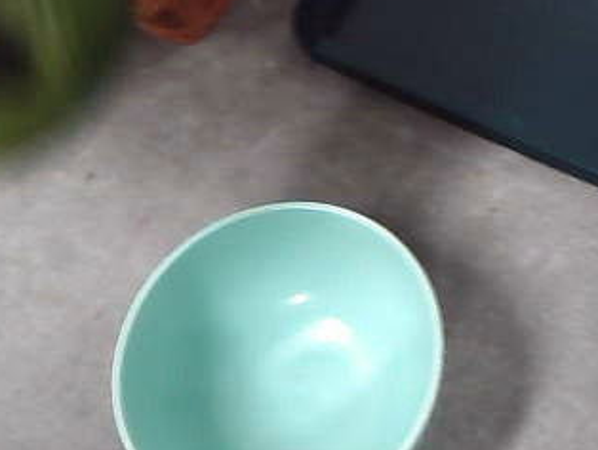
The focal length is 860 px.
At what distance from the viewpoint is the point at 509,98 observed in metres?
0.375

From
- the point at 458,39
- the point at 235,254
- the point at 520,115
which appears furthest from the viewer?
the point at 458,39

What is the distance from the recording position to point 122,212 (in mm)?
416

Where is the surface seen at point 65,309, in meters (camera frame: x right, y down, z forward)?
(-0.110, 0.040, 0.400)

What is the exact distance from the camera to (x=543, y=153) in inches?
13.96

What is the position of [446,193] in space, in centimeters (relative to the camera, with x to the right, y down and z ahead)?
(6.2, -1.3, 36.8)

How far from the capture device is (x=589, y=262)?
13.18 inches

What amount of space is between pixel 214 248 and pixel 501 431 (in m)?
0.128

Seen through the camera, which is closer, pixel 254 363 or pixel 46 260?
pixel 254 363

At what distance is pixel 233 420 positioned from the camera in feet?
1.105

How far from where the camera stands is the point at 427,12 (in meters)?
0.409

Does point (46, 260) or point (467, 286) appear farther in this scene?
point (46, 260)

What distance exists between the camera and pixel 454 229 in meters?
0.359

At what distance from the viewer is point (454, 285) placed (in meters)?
0.347

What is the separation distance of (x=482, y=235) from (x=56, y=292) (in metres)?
0.200

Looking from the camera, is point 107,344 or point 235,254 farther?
point 107,344

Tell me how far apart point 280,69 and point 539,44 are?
120 mm

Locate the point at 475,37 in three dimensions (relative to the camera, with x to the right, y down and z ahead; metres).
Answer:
(0.078, -0.083, 0.395)

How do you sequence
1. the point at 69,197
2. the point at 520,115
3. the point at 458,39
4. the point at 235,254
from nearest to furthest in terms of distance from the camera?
1. the point at 235,254
2. the point at 520,115
3. the point at 458,39
4. the point at 69,197

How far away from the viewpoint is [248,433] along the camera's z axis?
13.15 inches

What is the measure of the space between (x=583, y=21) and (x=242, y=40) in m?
0.161

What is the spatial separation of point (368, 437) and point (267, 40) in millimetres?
213

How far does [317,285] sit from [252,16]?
0.553 feet
